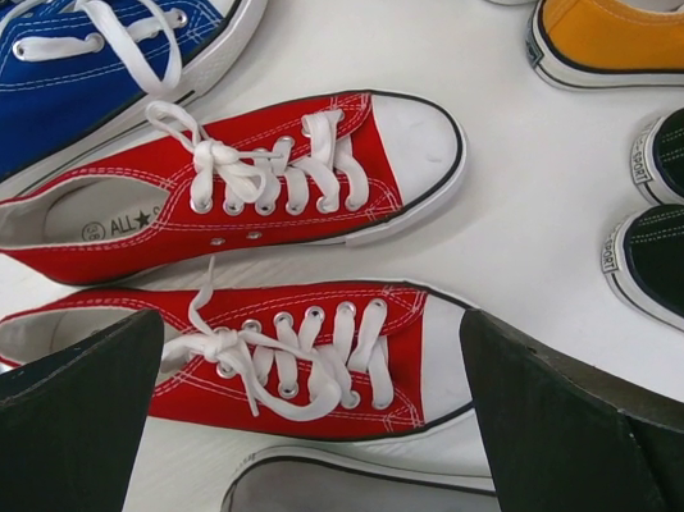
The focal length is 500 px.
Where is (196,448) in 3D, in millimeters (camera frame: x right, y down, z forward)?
(-83, 110, 281)

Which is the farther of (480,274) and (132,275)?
(480,274)

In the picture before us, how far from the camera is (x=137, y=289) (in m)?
0.257

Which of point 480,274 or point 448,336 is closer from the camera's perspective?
point 448,336

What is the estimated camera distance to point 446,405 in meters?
0.256

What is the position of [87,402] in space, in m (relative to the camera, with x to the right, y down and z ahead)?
(-0.052, 0.030, 0.100)

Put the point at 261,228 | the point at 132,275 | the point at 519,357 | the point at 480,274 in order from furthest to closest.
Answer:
1. the point at 480,274
2. the point at 132,275
3. the point at 261,228
4. the point at 519,357

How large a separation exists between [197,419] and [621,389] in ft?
0.659

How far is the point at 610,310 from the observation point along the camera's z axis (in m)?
0.312

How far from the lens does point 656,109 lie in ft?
1.096

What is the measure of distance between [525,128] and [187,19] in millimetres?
216

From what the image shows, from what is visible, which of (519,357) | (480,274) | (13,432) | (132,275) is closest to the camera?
(13,432)

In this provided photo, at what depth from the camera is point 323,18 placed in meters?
0.326

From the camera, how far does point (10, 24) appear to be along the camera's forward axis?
0.769 feet

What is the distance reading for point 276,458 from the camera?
0.264 metres

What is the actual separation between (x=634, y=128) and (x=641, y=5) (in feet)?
0.246

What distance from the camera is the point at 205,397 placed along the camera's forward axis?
0.754ft

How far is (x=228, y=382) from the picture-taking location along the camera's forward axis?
0.759 feet

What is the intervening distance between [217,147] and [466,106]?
17.3 cm

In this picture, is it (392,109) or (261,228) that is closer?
(261,228)

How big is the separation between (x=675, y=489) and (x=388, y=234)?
23.2cm

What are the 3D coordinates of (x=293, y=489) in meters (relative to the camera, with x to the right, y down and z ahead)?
(-0.024, 0.114, 0.243)

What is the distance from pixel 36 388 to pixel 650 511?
0.097 metres
